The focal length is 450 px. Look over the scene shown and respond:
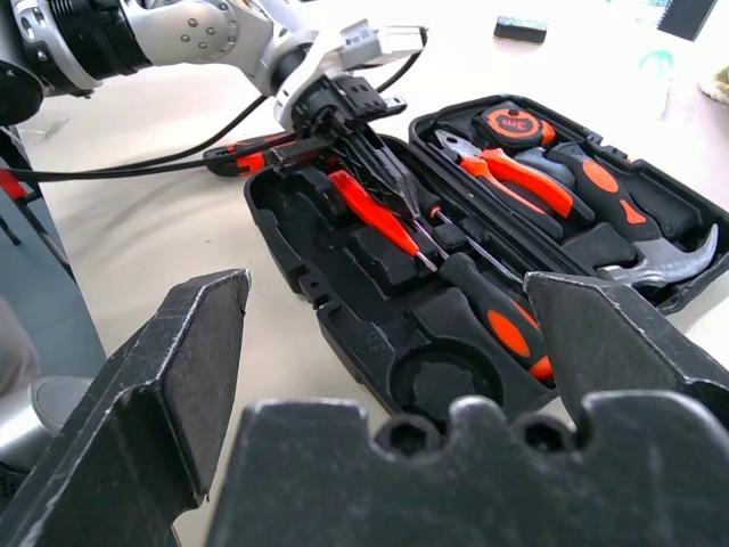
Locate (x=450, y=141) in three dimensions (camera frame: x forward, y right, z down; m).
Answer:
(0.382, 0.077, -0.111)

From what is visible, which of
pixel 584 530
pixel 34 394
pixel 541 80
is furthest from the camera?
pixel 541 80

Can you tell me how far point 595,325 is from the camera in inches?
2.95

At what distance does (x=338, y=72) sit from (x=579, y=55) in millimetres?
394

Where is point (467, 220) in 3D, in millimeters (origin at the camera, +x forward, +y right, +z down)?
(309, 74, -36)

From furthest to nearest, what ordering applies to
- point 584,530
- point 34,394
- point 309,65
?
point 34,394 > point 309,65 > point 584,530

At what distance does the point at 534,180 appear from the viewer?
0.334 metres

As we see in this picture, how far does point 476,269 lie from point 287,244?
122 millimetres

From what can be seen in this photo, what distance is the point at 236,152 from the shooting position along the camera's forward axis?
1.213 feet

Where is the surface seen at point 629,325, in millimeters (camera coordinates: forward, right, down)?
(67, 40, 8)

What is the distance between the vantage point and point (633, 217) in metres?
0.309

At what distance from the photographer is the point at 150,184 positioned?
1.192 feet

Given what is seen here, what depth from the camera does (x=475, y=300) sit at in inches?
10.37

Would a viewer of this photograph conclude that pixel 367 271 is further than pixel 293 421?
Yes

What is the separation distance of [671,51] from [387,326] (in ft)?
1.752

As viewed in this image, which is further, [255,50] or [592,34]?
[592,34]

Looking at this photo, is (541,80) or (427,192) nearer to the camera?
(427,192)

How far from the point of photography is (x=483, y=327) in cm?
25.0

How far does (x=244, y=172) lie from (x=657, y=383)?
0.348 metres

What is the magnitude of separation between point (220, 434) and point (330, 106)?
259 mm

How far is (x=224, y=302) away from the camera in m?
0.085

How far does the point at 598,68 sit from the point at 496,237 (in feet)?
1.183

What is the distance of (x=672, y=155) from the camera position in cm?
40.8
